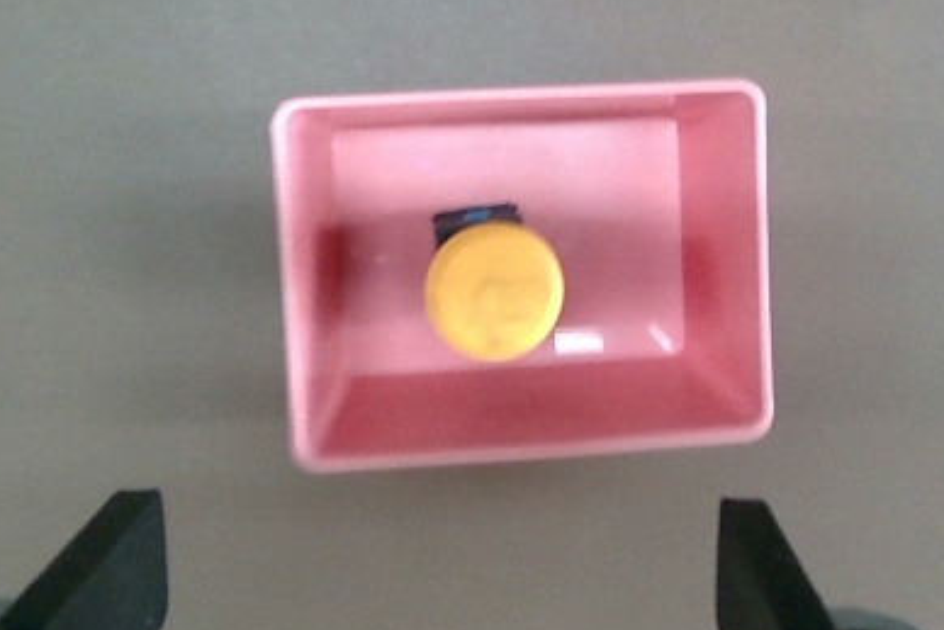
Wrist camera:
<question>by how far is the yellow button above or below the gripper axis in the wrist cam image
Answer in a sentence.</question>
<answer>Seen from the wrist camera, the yellow button sits off the gripper axis vertically, at 1.9 cm up.</answer>
<question>To point my fingers straight at the pink bin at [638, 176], up or down in my image? Answer in a sentence.</question>
<answer>For pointing at the pink bin, the required shift in the wrist image is up.</answer>
<question>Along the viewing direction, how far away is the yellow button? Answer in a sentence.</question>
<answer>The depth at the yellow button is 26.3 cm.</answer>
<question>State whether the pink bin appears left or right of the gripper. Answer in a sentence.</question>
<answer>The side of the gripper that the pink bin is on is the right.</answer>
<question>sideways move needed to align with the yellow button? Answer in a sentence.</question>
<answer>Compared with the fingertips, the yellow button sits off to the side by 0.6 cm right.</answer>
